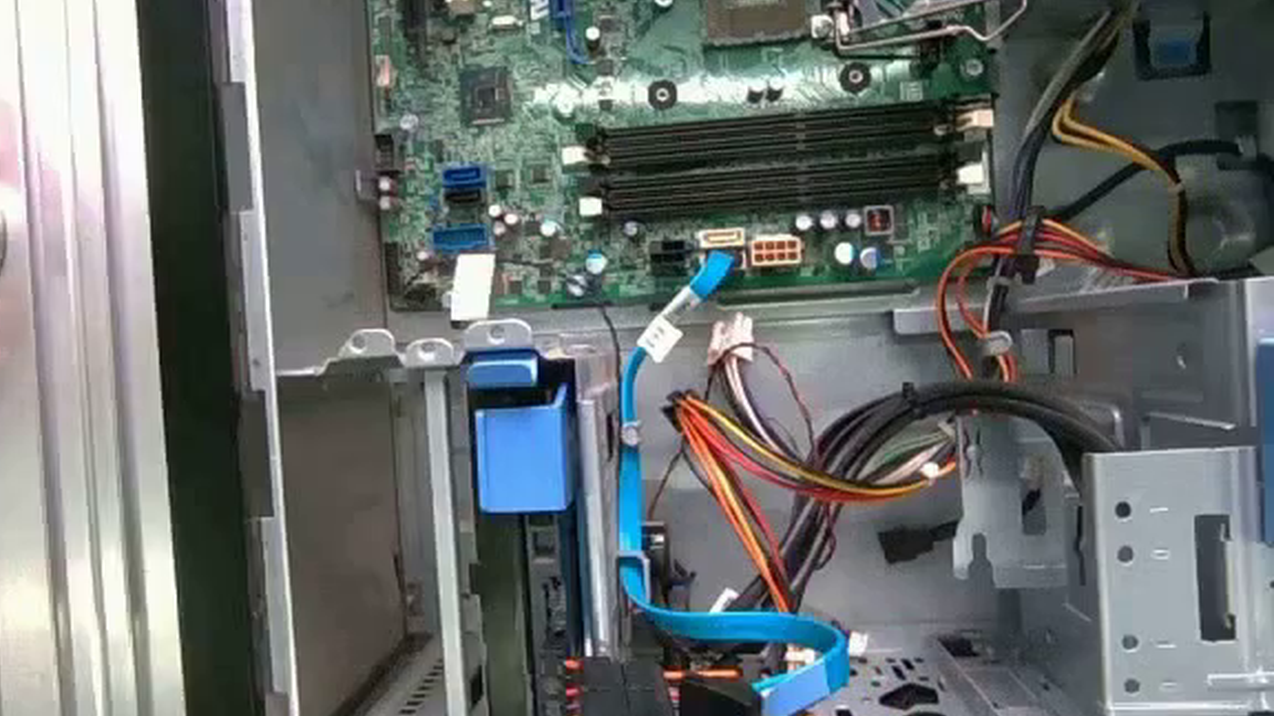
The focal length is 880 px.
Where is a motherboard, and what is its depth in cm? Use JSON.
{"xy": [671, 38], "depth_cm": 34.8}
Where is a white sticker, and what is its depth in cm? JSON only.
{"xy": [474, 270], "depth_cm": 30.8}
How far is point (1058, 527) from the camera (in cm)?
29.6
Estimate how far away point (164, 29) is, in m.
0.206
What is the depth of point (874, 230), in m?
0.337
